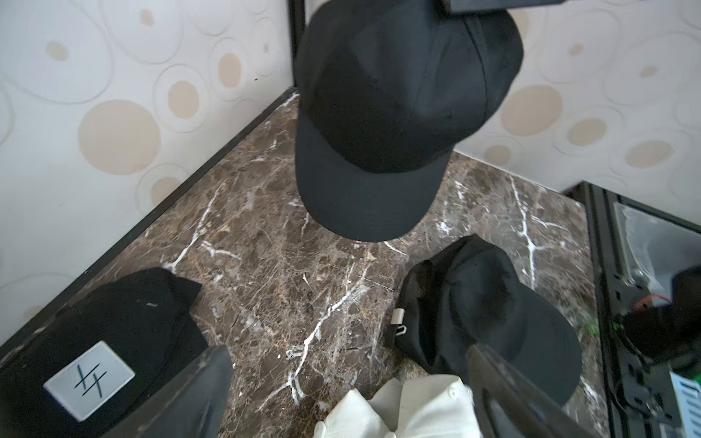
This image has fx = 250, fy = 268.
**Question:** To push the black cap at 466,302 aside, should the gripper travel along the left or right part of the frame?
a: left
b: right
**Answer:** b

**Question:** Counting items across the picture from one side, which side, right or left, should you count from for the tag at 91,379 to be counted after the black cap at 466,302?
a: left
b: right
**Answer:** b

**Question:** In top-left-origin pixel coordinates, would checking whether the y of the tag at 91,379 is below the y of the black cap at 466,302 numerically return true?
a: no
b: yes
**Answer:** a

